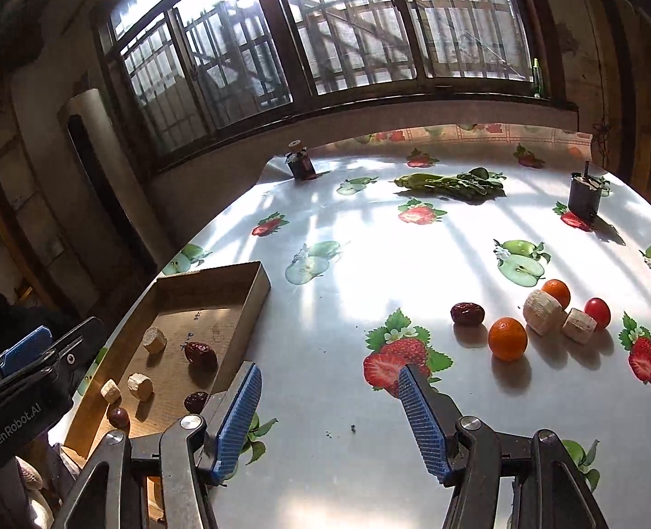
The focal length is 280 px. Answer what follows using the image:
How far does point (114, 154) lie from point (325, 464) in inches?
83.23

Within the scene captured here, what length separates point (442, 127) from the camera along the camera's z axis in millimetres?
579

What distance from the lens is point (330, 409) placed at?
20.1 cm

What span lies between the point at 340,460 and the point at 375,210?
0.37m

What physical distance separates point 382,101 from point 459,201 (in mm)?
960

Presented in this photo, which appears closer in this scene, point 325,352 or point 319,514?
point 319,514

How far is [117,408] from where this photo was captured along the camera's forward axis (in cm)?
21.8

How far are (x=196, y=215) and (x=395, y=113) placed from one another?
1.45m

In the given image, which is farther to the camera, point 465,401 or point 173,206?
point 173,206

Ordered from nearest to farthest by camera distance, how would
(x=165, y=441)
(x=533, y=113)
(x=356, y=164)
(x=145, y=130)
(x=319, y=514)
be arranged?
(x=165, y=441) → (x=319, y=514) → (x=356, y=164) → (x=533, y=113) → (x=145, y=130)

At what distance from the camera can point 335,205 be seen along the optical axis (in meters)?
0.50

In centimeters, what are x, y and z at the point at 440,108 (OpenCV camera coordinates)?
(50.9, -71.6, 104.1)

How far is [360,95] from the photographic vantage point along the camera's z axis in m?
1.24

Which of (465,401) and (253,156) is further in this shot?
(253,156)

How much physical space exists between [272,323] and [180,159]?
6.032 feet

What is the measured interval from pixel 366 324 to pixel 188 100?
6.364ft

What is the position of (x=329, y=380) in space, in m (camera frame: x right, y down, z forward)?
(0.004, 0.099, 0.224)

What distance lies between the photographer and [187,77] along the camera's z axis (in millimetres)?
1308

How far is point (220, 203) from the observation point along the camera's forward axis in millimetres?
1709

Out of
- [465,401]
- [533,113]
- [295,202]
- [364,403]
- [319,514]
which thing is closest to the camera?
[319,514]

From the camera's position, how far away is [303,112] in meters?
1.34

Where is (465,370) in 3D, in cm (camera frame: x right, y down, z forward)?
(11.4, 8.4, 19.5)

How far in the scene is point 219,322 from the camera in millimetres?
320
